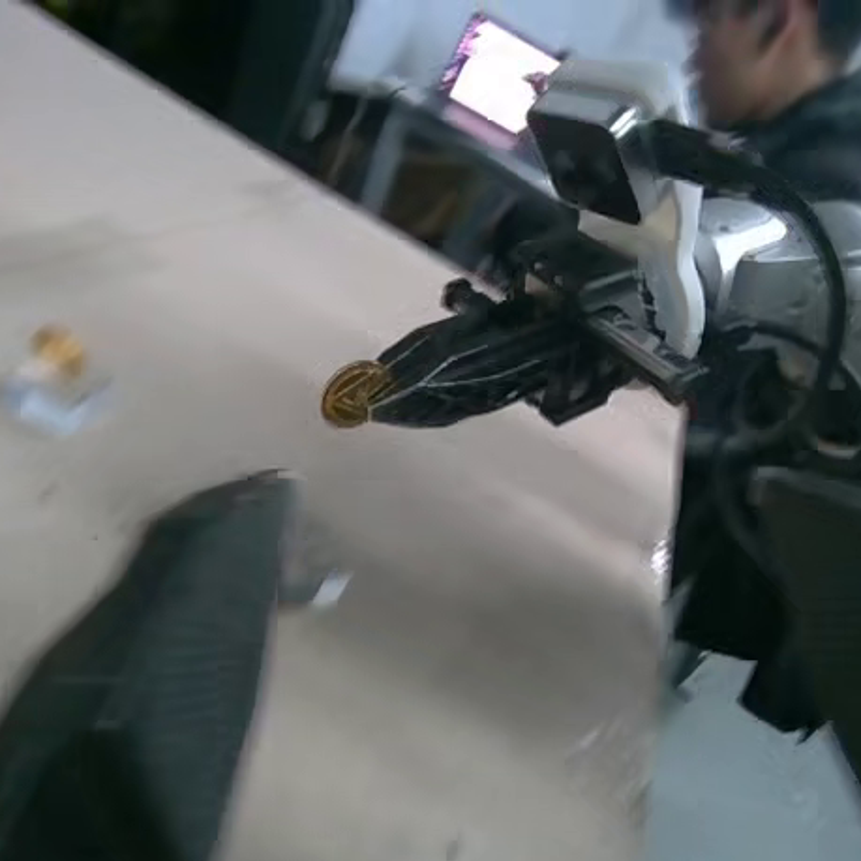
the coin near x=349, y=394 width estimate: 0.7 inches
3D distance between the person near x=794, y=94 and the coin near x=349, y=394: 35.9 inches
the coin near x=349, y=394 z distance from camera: 10.8 inches
